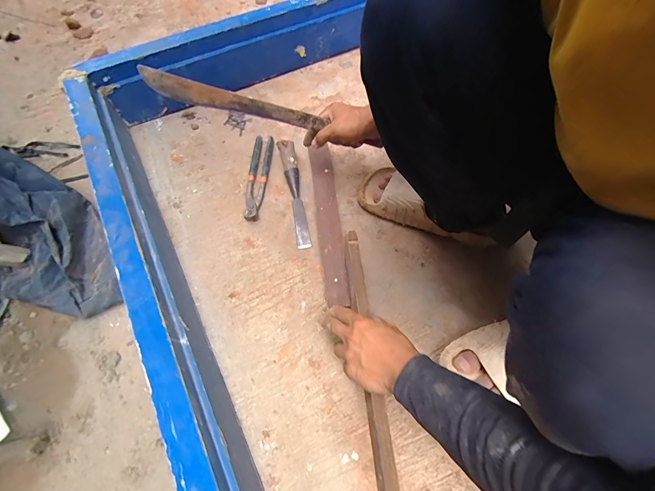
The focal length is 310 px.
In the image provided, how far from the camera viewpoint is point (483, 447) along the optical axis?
263mm

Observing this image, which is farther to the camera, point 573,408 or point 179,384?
point 179,384

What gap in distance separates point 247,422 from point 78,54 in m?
1.12

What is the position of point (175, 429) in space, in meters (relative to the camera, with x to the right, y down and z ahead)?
(-0.181, 0.219, 0.374)

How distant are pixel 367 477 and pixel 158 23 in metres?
1.29

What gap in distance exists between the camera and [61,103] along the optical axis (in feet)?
2.55

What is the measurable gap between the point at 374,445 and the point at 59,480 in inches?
18.30

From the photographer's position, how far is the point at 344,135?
566 millimetres

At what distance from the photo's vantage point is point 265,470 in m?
0.47

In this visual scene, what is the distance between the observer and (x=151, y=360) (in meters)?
0.41

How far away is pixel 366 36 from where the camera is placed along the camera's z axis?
12.55 inches

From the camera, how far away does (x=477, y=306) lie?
57.4cm

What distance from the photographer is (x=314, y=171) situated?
69.4 cm

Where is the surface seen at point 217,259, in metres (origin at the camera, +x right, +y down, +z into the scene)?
(-0.217, 0.027, 0.621)

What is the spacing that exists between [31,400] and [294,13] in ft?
3.05

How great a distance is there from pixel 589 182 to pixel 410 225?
0.39 meters

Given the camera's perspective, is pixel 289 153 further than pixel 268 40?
No

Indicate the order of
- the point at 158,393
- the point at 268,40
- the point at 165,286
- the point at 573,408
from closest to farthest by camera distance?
the point at 573,408, the point at 158,393, the point at 165,286, the point at 268,40

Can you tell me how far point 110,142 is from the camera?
586mm

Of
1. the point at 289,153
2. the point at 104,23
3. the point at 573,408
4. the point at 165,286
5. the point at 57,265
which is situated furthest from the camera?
the point at 104,23

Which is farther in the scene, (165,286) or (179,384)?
(165,286)

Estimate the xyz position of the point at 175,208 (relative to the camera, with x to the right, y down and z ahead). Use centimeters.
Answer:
(-32.4, -7.8, 67.1)

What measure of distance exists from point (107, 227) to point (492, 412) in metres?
0.56
